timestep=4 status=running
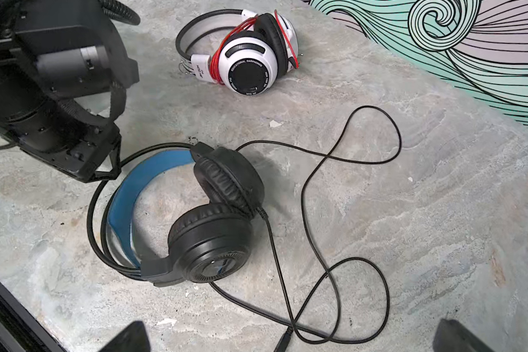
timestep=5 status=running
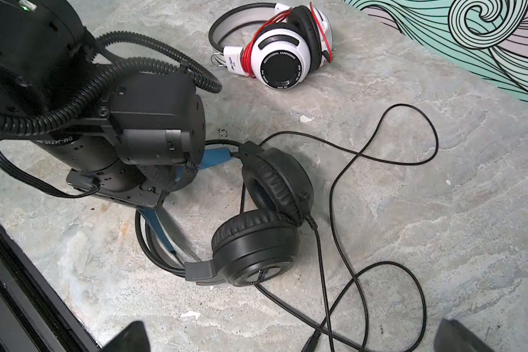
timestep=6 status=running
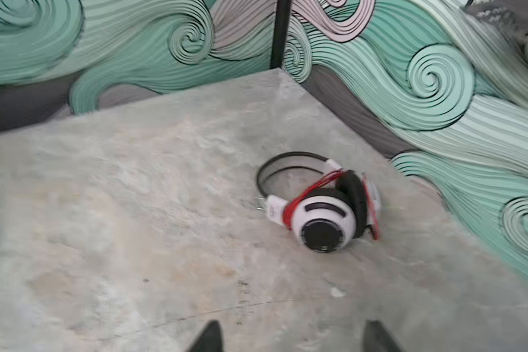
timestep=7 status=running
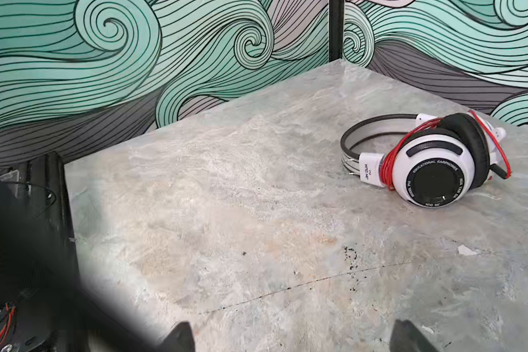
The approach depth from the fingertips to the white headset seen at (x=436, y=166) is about 10.1 inches.
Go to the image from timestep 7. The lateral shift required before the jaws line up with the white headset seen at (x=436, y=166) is 7.0 inches to the right.
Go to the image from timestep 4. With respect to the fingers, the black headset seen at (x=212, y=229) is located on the left.
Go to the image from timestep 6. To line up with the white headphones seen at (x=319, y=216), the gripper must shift right.
